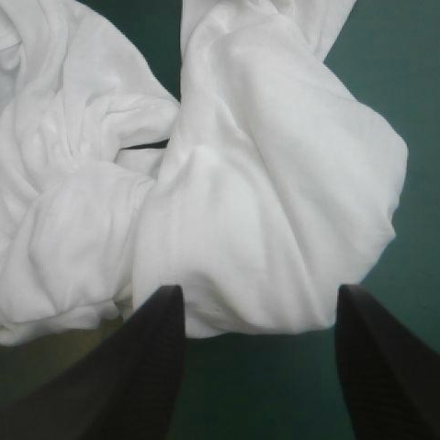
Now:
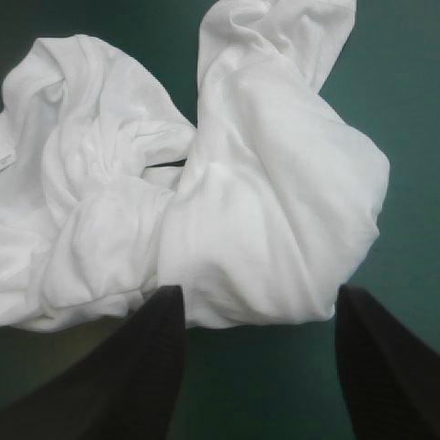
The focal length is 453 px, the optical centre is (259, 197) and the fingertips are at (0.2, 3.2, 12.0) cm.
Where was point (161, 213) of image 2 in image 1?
[138, 208]
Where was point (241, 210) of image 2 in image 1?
[232, 206]
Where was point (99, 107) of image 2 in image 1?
[63, 78]
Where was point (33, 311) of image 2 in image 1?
out of view
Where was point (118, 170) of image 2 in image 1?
[87, 155]
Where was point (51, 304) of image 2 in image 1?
[8, 318]
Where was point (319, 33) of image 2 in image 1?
out of view
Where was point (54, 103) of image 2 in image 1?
[10, 71]
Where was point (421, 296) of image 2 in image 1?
[433, 297]
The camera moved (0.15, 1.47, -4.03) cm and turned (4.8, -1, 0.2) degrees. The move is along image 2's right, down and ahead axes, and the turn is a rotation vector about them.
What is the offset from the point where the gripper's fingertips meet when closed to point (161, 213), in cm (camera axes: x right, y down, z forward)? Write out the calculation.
Same point in image 1: (138, 208)
Lens distortion: small
Without the rotation = (138, 208) rotated by (-4.8, 1, -0.2) degrees = (146, 246)
Parallax in y = 246 - 213 = 33 px
Pixels from centre = 246 - 197 = 49 px
Depth = (focal length * move down - pixels from centre * move ahead) / parallax = (453 * 1.47 - 49 * (-4.03)) / 33 = (665.91 - (-197.47)) / 33 = 863.38 / 33 = 26.2 cm
Right of the camera = (x - centre x) * depth / focal length = (161 - 259) * 26.2 / 453 = -5.7 cm
Down from the camera = (y - centre y) * depth / focal length = (213 - 197) * 26.2 / 453 = 0.9 cm
Offset = (right, down, depth) - fingertips = (-5.7, 0.9, 26.2) - (0.2, 3.2, 12.0) = (-5.9, -2.3, 14.2) cm
If I closed now, would that point be between the fingertips? no
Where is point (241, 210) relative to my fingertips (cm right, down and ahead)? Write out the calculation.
Same point in image 1: (232, 206)
Lens distortion: small
Without the rotation = (232, 206) rotated by (-4.8, 1, -0.2) degrees = (240, 244)
Parallax in y = 244 - 210 = 34 px
Pixels from centre = 244 - 197 = 47 px
Depth = (focal length * move down - pixels from centre * move ahead) / parallax = (453 * 1.47 - 47 * (-4.03)) / 34 = (665.91 - (-189.41)) / 34 = 855.32 / 34 = 25.2 cm
Right of the camera = (x - centre x) * depth / focal length = (241 - 259) * 25.2 / 453 = -1.0 cm
Down from the camera = (y - centre y) * depth / focal length = (210 - 197) * 25.2 / 453 = 0.7 cm
Offset = (right, down, depth) - fingertips = (-1.0, 0.7, 25.2) - (0.2, 3.2, 12.0) = (-1.2, -2.5, 13.2) cm
If I closed now, would that point be between the fingertips? no
